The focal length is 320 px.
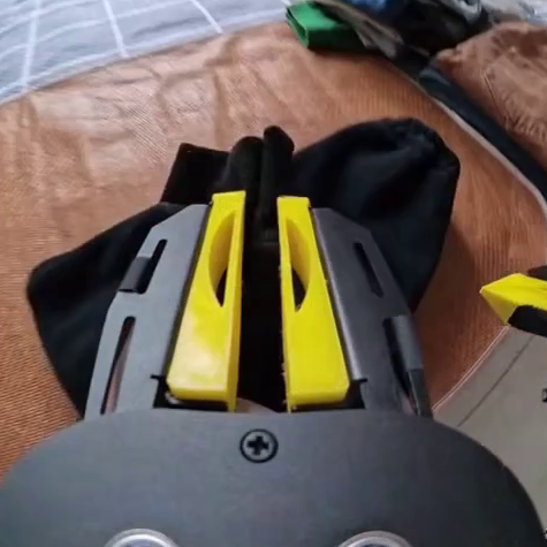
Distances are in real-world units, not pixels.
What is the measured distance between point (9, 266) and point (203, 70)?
0.494m

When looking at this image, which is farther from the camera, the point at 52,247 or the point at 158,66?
the point at 158,66

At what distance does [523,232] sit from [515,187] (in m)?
0.092

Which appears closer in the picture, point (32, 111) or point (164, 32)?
point (32, 111)

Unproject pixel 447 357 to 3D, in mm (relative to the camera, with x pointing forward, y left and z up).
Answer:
(388, -222, -117)

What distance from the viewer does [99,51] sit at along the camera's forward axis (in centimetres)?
55.1

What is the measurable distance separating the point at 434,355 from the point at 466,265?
0.143 meters

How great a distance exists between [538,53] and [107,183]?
932mm

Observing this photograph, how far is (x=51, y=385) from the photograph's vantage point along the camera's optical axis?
0.313 m

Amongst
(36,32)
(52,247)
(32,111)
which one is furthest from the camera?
(36,32)

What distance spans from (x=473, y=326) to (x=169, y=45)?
0.789 m

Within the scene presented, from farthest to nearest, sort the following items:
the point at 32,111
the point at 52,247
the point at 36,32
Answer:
1. the point at 36,32
2. the point at 32,111
3. the point at 52,247

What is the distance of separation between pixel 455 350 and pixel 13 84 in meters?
0.960

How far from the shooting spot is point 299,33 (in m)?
0.597

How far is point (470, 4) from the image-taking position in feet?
1.467

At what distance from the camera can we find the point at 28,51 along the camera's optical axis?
53.5 centimetres

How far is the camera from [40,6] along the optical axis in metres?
0.632

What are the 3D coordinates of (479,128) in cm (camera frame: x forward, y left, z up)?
(51.2, -40.7, 25.8)

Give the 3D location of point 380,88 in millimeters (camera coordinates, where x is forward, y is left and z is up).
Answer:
(555, -221, 360)

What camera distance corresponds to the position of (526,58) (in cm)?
47.1

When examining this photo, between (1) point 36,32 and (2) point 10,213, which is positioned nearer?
(2) point 10,213

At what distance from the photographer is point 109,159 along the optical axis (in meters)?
0.444

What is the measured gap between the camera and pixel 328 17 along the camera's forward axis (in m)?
0.558
